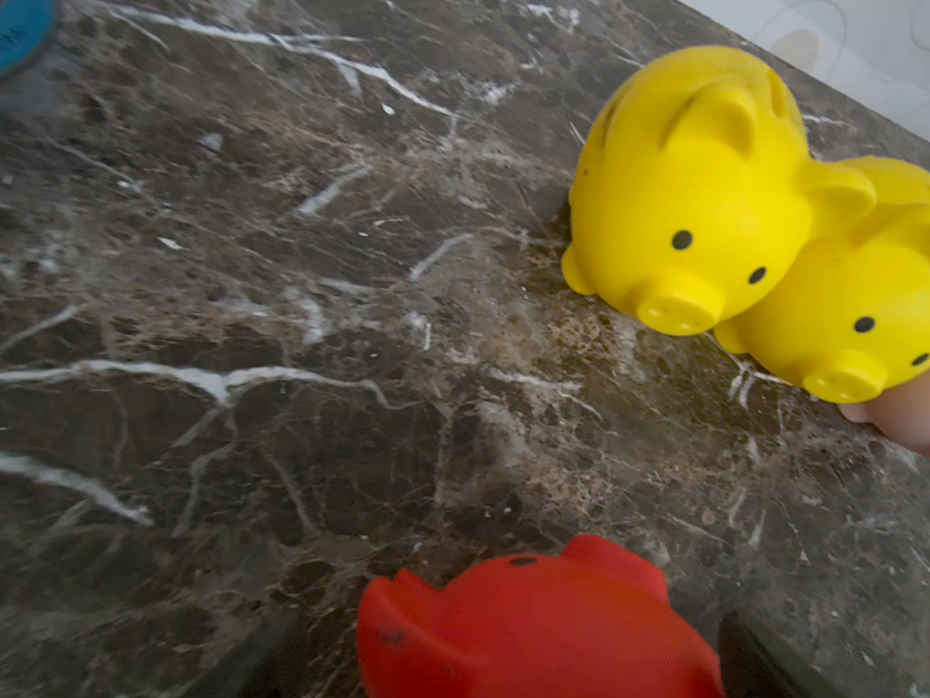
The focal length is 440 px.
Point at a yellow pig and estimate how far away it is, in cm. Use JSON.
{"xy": [702, 192], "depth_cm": 16.0}
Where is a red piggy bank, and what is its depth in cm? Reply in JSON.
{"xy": [533, 671], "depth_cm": 8.7}
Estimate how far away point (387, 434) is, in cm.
17.9
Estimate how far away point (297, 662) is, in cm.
9.2
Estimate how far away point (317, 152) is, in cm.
20.5
